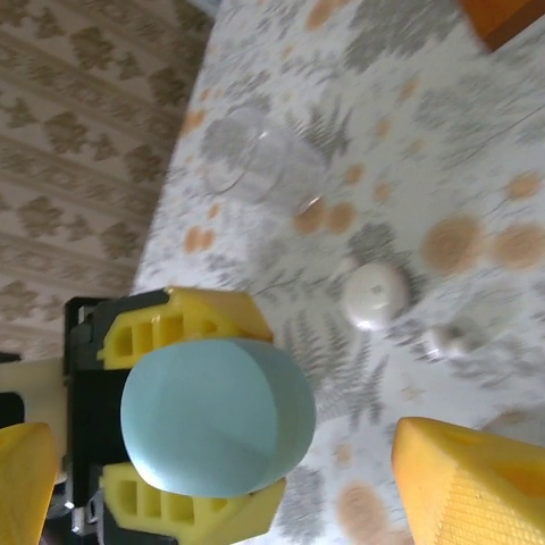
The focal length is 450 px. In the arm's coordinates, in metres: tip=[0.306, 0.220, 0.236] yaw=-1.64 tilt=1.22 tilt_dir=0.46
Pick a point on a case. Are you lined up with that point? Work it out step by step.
Case: at (218, 414)
Where the gripper would land if it went straight down: (285, 446)
Error right in the image ≈ -0.013 m
Error up in the image ≈ 0.009 m
Image right, in the arm's axes = (cos(yaw), sin(yaw)) = (cos(-1.64), sin(-1.64)) = (-0.069, -0.998)
Image up, in the arm's axes = (-sin(yaw), cos(yaw)) = (0.998, -0.069)
Move = error right · image right + error up · image up = -0.013 · (-0.069, -0.998) + 0.009 · (0.998, -0.069) = (0.010, 0.012) m
Target = tip + move = (0.306, 0.220) + (0.010, 0.012) = (0.316, 0.232) m
Distance to move = √(0.010² + 0.012²) = 0.016 m
Lined up (within 0.02 m)? 0.016 < 0.02, so yes
